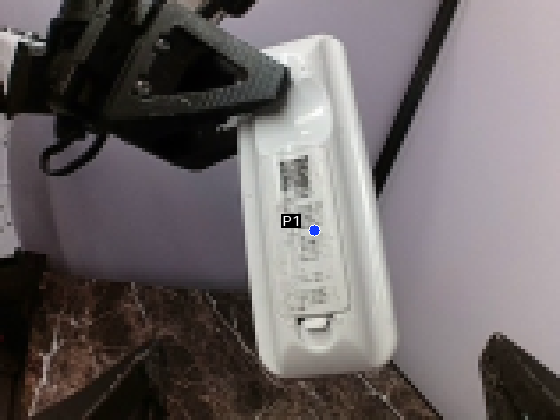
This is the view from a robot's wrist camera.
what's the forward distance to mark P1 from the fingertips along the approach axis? 37 millimetres
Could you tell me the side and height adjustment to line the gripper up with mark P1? 4 millimetres left, 21 millimetres up
